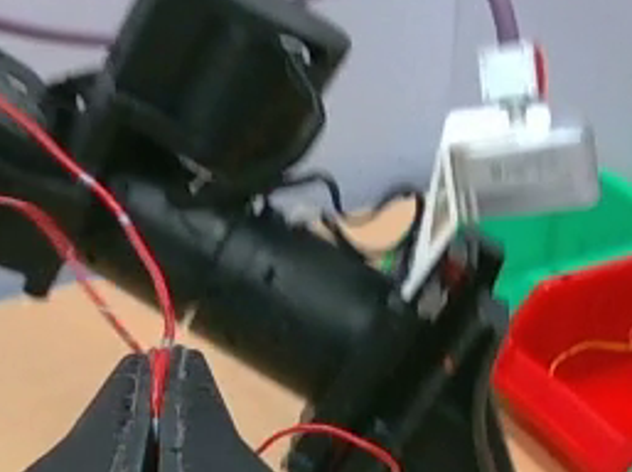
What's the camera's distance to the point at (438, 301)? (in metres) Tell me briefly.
Measured from the camera, the point at (438, 301) is 0.304 m away.
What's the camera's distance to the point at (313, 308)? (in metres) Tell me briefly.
Measured from the camera, the point at (313, 308) is 0.311 m away.
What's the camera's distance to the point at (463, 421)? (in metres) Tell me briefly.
Measured from the camera, the point at (463, 421) is 0.309 m away.
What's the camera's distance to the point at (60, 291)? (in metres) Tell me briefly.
Measured from the camera, the point at (60, 291) is 0.736 m away.
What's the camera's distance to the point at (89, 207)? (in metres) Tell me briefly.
Measured from the camera, the point at (89, 207) is 0.303 m away.
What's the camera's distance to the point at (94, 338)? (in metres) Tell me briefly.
Measured from the camera, the point at (94, 338) is 0.681 m away.
